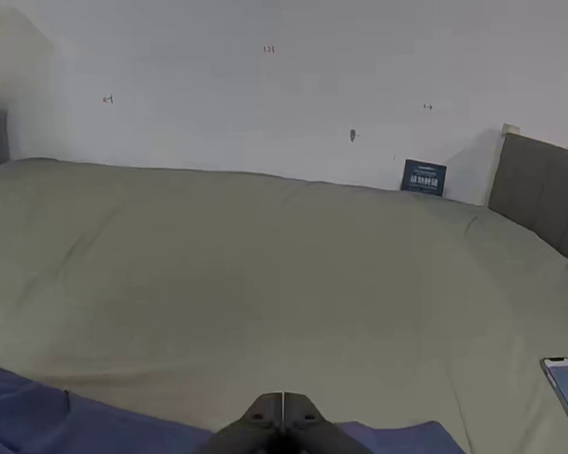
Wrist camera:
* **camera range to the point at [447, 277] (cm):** 58.8
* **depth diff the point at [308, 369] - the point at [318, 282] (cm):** -17.8
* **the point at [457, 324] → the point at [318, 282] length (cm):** 23.4
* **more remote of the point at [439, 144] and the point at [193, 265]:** point at [439, 144]
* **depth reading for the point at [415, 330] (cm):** 43.9
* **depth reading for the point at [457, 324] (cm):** 45.8
